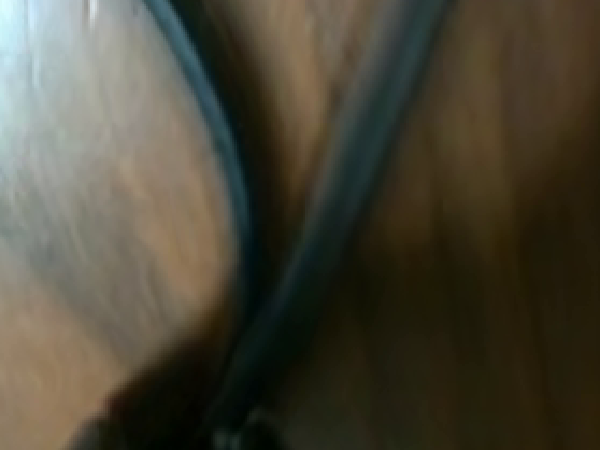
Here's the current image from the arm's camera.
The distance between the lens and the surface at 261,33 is 7.1 cm.
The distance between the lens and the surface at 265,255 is 8.2 cm.
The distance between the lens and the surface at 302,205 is 7.9 cm.
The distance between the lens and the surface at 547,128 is 7.6 cm.
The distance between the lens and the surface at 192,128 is 7.7 cm.
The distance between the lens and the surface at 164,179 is 7.9 cm.
